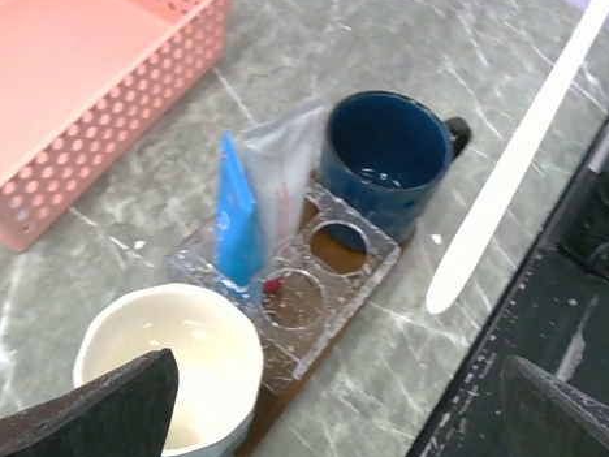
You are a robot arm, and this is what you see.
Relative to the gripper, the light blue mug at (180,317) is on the left.
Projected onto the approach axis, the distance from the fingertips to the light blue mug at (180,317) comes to 9.0 cm.
